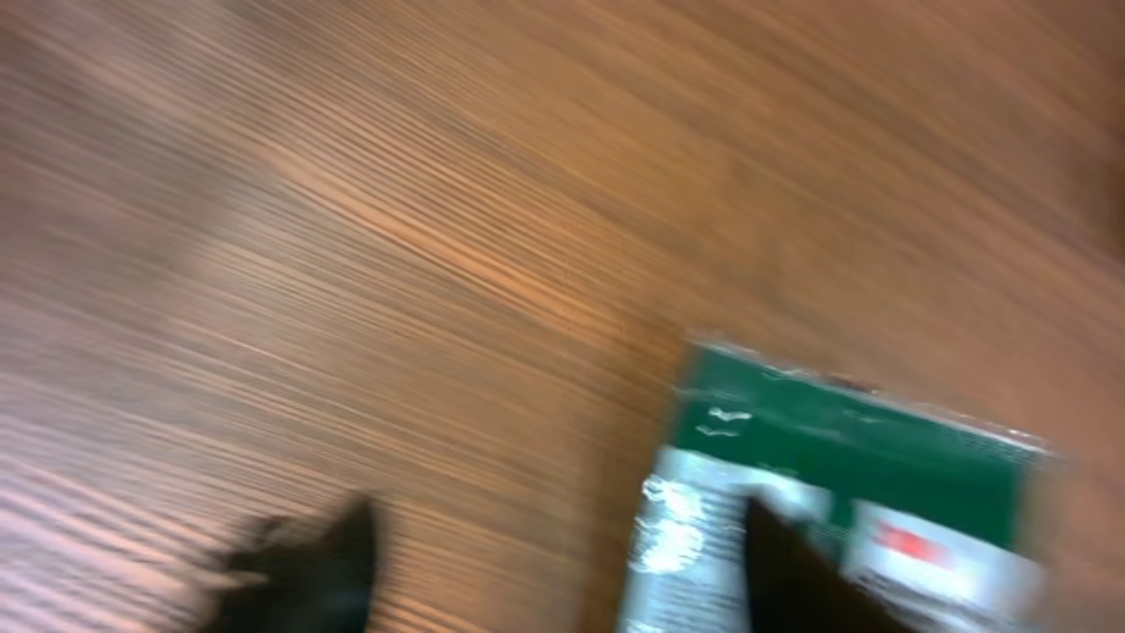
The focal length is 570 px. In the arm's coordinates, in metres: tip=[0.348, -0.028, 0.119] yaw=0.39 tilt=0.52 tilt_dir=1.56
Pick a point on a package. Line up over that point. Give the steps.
Package: pixel (897, 482)
Where the gripper would land: (488, 408)
Error right in the picture ≈ 0.140 m
Error up in the picture ≈ -0.022 m
Picture right, in the arm's axes = (cos(yaw), sin(yaw)) = (cos(0.39), sin(0.39)) = (0.925, 0.380)
Picture up, in the arm's axes = (-sin(yaw), cos(yaw)) = (-0.380, 0.925)
Move = error right × picture right + error up × picture up = 0.140 × (0.925, 0.380) + (-0.022) × (-0.380, 0.925) = (0.138, 0.033) m
Goal = tip + move = (0.348, -0.028) + (0.138, 0.033) = (0.486, 0.005) m
Distance to move = √(0.138² + 0.033²) = 0.142 m
Lined up before the move (within 0.02 m)? 0.142 ≥ 0.02, so no
